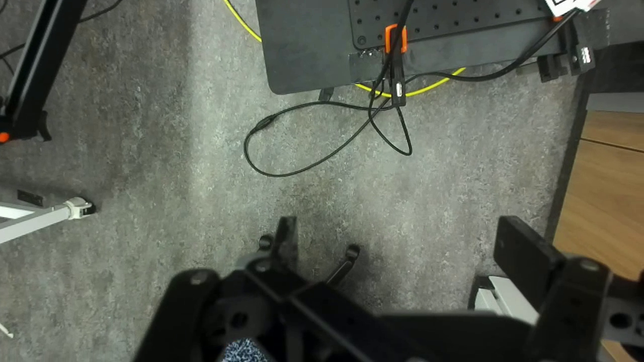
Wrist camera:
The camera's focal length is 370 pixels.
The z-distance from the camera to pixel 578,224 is 1.1m.
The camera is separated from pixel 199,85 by 1.5m.
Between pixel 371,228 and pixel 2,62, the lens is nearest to pixel 371,228.
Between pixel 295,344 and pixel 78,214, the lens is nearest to pixel 295,344.
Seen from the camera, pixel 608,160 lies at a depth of 1.0m.
